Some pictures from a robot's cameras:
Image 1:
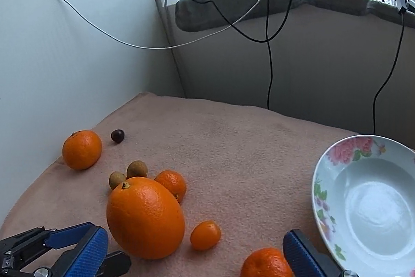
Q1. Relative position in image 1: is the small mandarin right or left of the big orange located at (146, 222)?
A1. Right

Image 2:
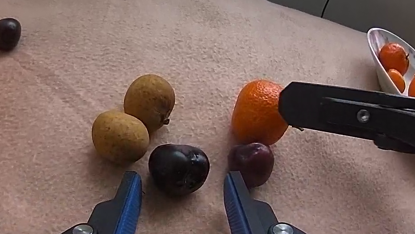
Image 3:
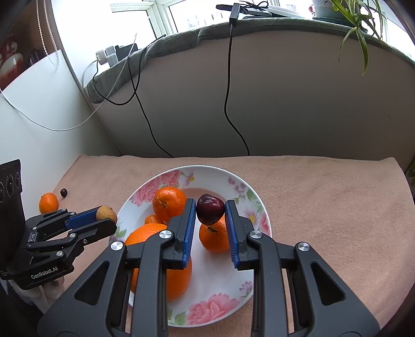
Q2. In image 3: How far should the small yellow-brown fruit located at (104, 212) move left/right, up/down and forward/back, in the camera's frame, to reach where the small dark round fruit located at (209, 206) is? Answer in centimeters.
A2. Right by 11.0 cm, up by 2.0 cm and back by 2.3 cm

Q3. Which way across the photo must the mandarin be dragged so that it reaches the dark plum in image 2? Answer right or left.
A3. Left

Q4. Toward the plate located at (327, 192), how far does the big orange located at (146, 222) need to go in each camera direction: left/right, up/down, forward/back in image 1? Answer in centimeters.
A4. Right by 15.7 cm, up by 1.7 cm and forward by 1.6 cm

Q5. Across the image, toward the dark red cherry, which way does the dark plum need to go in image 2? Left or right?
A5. Right

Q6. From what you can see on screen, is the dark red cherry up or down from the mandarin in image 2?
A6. Down

